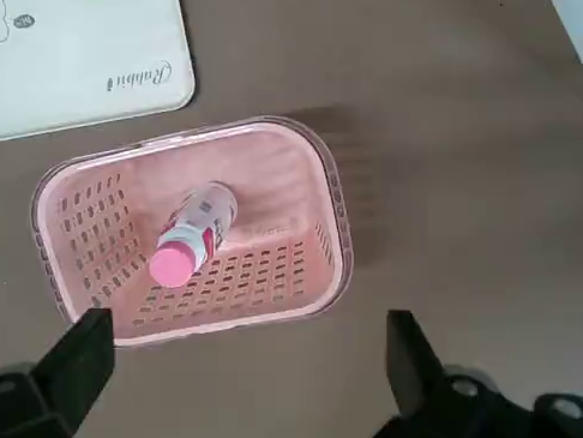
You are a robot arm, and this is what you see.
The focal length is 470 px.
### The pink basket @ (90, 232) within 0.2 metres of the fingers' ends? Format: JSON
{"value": false}

